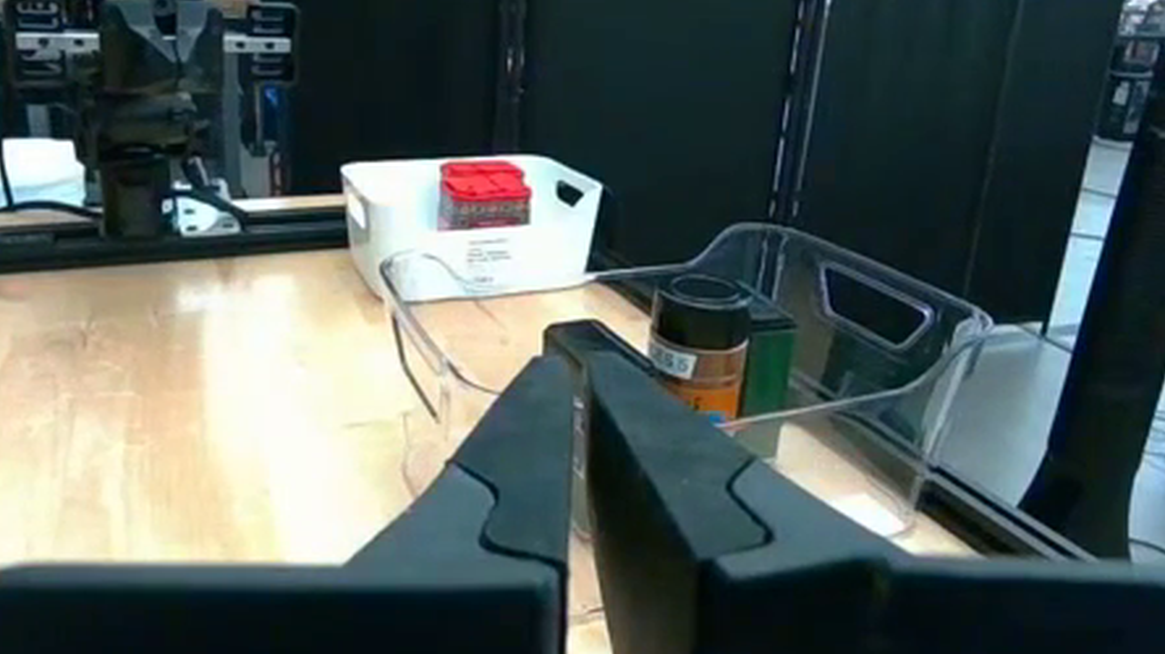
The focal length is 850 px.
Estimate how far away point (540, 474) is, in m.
0.071
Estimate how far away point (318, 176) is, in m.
1.696
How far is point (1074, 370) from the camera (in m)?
1.544
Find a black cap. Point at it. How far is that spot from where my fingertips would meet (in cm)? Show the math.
Where the fingertips would meet: pixel (566, 386), depth: about 10.9 cm
Black cap: pixel (702, 317), depth: about 37.2 cm
Forward = object depth - fingertip depth = 37.2 - 10.9 = 26.3 cm
Right of the fingertips: about 8.6 cm
Down from the fingertips: about 1.5 cm
Total distance = sqrt(forward^2 + right^2 + down^2) = sqrt(26.3^2 + 8.6^2 + 1.5^2) = 27.7 cm
